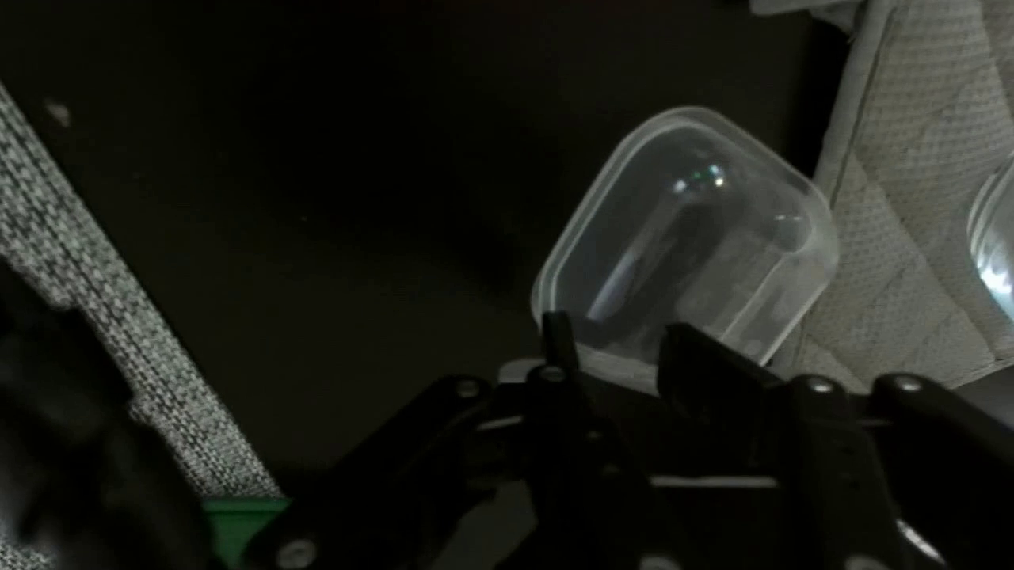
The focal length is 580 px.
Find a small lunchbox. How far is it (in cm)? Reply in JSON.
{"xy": [682, 241], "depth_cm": 18.2}
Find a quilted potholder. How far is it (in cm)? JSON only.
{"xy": [891, 262], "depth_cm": 22.8}
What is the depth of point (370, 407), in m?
0.19
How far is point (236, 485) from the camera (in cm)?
18.1
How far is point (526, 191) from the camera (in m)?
0.17
